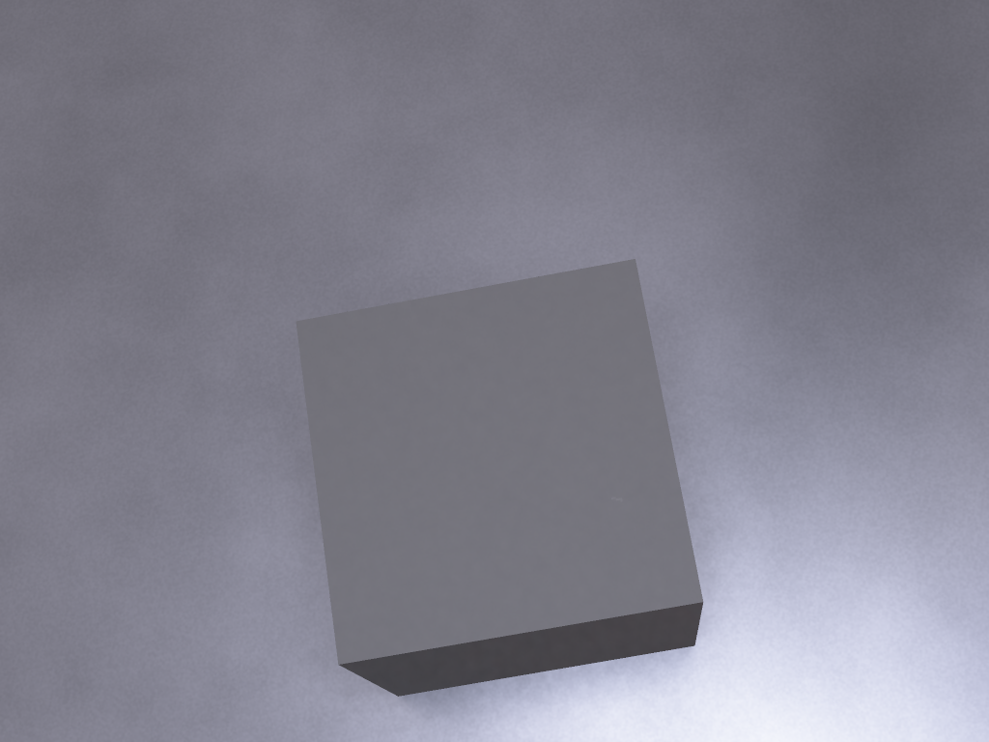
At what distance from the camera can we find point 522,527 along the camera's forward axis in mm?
256

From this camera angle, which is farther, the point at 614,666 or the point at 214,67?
the point at 214,67

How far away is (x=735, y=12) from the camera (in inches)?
13.67

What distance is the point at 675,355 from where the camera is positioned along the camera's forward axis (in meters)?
0.325

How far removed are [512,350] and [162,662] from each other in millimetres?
110

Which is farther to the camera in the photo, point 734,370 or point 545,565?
point 734,370

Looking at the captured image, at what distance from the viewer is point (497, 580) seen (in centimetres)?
25.4

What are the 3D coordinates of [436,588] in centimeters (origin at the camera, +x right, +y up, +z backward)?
(-1.0, -3.6, -25.4)

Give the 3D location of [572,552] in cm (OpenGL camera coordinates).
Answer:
(1.3, -3.0, -25.4)

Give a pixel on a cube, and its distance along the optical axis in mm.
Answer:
(497, 482), 258 mm

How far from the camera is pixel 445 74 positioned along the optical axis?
13.78 inches

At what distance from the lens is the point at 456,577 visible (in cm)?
25.4

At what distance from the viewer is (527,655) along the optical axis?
28.0 centimetres

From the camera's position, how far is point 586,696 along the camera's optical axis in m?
0.306

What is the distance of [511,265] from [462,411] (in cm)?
7.9

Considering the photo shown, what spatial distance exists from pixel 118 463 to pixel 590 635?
12.1 centimetres

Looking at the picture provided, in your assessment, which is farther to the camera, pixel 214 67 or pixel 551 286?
pixel 214 67
